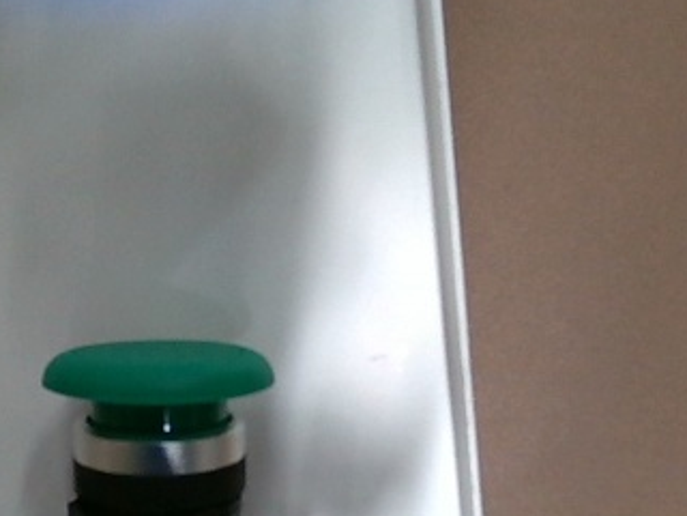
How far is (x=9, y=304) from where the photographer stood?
0.514ft

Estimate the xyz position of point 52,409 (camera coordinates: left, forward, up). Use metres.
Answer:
(0.058, 0.159, -0.030)

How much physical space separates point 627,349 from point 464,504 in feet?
0.328

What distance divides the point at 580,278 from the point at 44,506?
0.161 meters

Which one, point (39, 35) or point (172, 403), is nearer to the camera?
point (172, 403)

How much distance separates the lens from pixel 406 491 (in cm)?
16.9

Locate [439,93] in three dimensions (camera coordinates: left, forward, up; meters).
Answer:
(-0.025, 0.238, 0.044)

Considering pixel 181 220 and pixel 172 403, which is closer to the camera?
pixel 172 403

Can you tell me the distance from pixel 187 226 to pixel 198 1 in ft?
0.135

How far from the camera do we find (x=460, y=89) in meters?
0.240

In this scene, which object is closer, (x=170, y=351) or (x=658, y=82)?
(x=170, y=351)

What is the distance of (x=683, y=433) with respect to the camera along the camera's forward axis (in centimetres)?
25.5

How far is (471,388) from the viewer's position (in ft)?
0.805

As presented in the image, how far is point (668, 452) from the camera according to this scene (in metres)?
0.255

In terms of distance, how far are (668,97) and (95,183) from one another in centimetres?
16.4

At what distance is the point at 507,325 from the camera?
24.6 centimetres

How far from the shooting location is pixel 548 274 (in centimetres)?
24.6

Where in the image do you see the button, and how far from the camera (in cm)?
[157, 420], 13.0 cm
